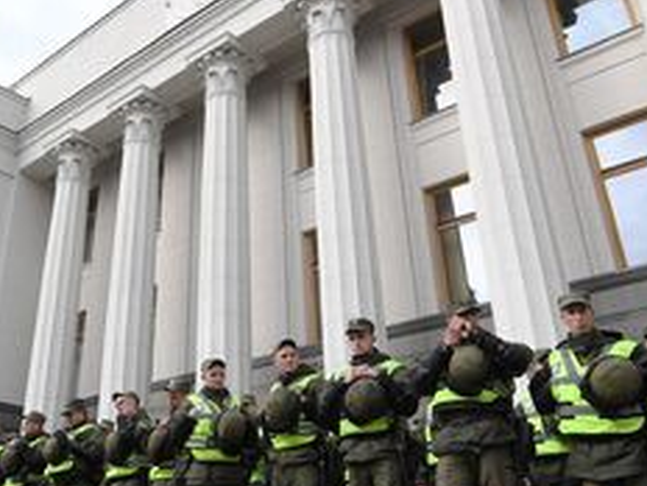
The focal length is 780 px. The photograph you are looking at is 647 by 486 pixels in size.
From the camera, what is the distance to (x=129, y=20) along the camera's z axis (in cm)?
1790

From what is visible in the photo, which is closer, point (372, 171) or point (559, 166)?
point (559, 166)

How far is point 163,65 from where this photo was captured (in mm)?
16090

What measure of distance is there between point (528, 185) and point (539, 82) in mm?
2664

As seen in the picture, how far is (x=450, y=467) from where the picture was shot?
210 inches

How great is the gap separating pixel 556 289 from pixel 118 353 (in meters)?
8.02

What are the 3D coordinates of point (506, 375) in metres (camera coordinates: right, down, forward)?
(1.14, 0.84, 5.38)

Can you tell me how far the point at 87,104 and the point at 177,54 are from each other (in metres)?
3.18

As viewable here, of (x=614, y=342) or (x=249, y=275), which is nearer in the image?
(x=614, y=342)

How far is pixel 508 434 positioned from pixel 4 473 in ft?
19.1

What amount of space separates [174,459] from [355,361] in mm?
2218

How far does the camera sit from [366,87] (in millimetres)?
14605

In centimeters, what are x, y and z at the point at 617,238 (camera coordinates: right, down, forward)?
(385, -10, 1125)

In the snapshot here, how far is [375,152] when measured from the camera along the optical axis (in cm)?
1389

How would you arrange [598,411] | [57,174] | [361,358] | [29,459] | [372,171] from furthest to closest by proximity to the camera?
[57,174], [372,171], [29,459], [361,358], [598,411]

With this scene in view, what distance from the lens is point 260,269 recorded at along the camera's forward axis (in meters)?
14.5

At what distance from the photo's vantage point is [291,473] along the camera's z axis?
20.5ft

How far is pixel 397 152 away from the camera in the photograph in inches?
543

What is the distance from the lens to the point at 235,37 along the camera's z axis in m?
14.9

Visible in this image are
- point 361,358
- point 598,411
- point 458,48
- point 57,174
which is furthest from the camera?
point 57,174

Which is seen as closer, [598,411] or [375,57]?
[598,411]

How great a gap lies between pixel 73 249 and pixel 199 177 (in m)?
3.23

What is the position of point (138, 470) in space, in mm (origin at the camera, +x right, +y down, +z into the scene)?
(-1832, 2189, 7515)
